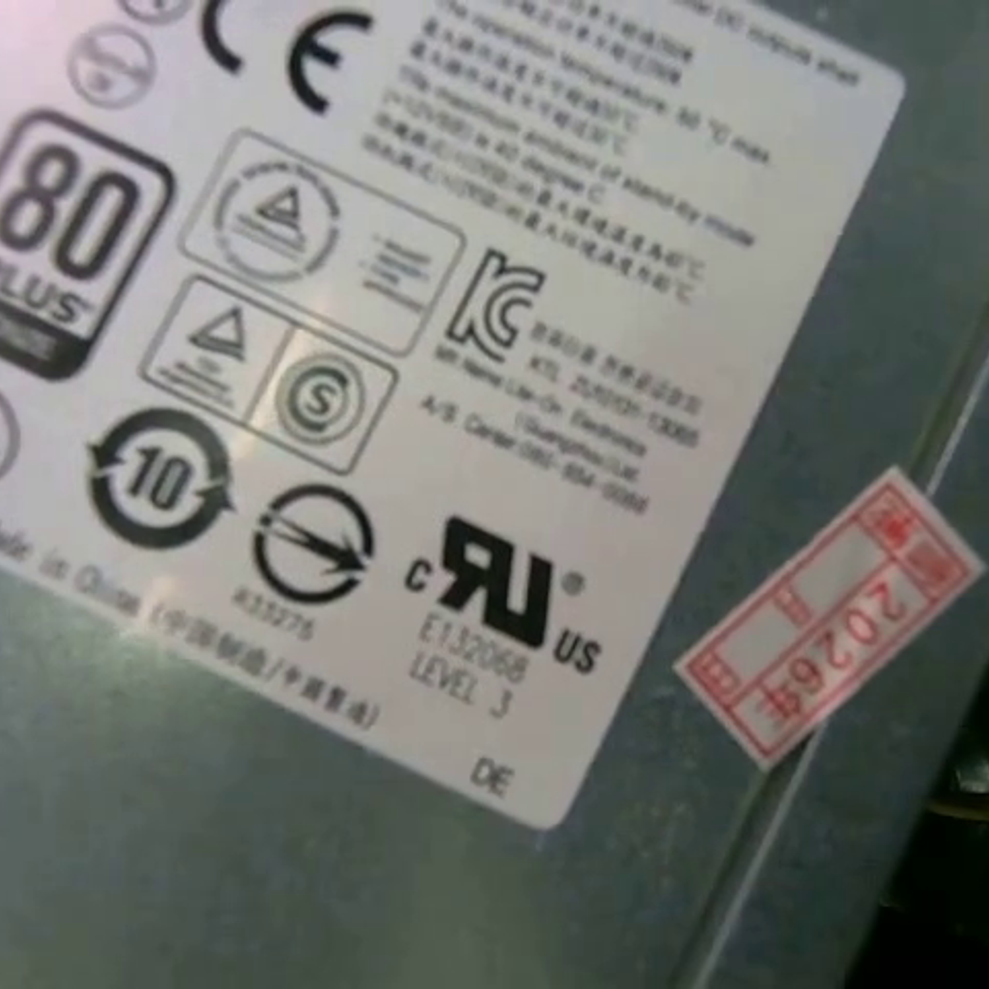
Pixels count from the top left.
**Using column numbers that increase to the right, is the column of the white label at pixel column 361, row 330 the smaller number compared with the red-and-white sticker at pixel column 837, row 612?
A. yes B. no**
A

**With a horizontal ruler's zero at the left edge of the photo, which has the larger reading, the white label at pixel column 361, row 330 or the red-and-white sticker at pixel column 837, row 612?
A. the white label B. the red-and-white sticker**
B

